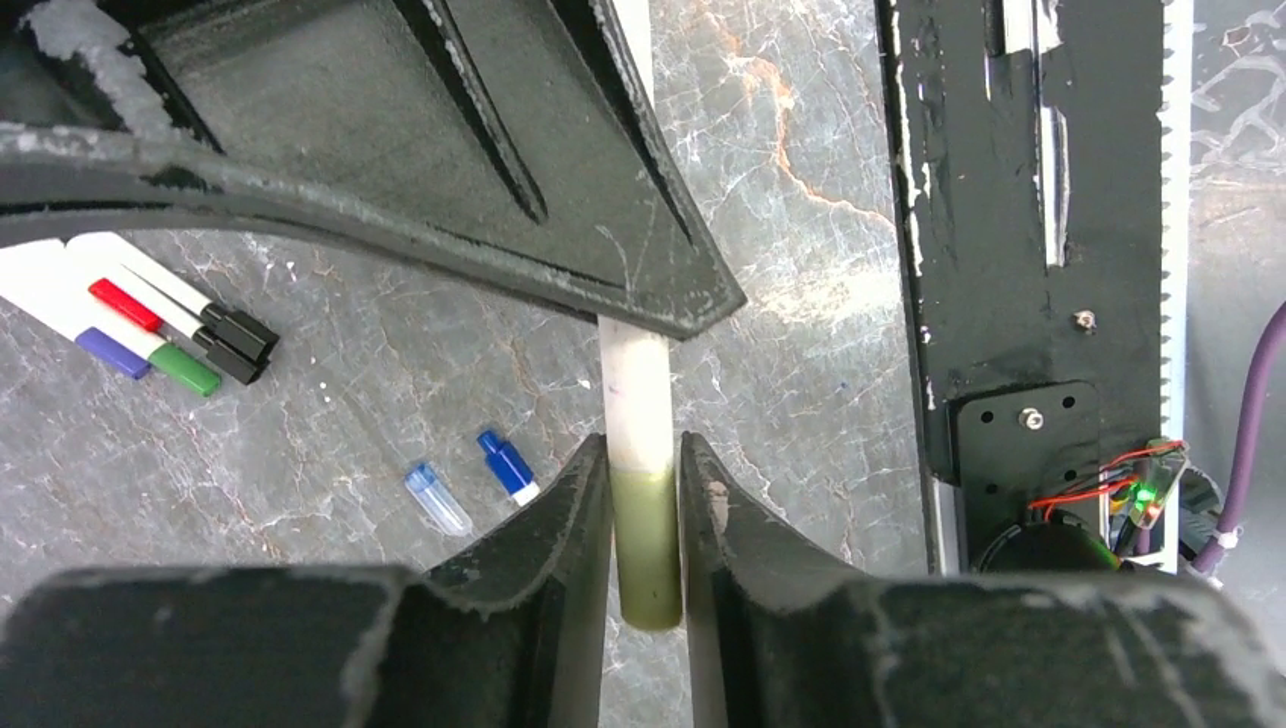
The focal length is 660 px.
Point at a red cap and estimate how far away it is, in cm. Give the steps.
Pixel: (109, 294)
Edges: (94, 282), (156, 328)
Apparent size = √((156 - 94)² + (328 - 282)²) = 77 px
Real size ≈ 3.4 cm
Depth = focal length × real size / apparent size = 660 × 3.4 / 77 = 29.1 cm
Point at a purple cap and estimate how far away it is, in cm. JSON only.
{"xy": [96, 342], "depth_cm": 31.2}
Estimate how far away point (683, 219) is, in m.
0.110
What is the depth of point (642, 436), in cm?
12.1
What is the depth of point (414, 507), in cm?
34.6
